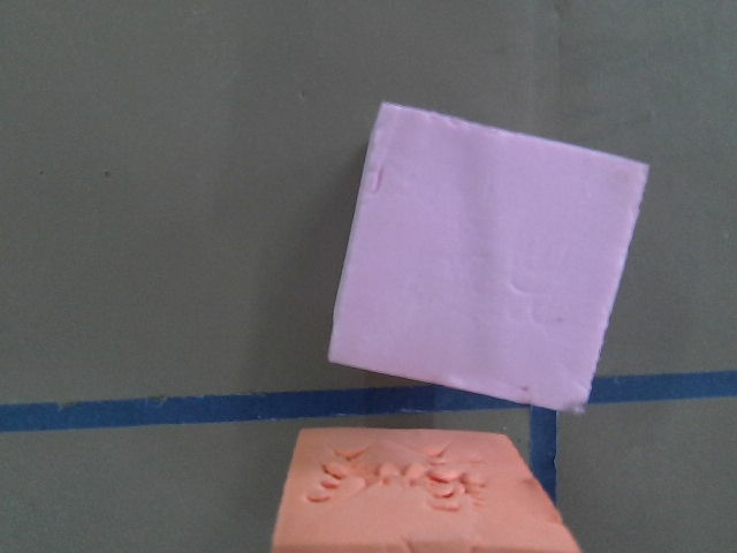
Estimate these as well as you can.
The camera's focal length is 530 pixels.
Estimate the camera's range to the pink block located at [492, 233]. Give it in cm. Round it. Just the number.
12

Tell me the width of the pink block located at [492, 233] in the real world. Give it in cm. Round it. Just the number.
6

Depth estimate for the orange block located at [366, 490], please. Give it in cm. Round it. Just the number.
12

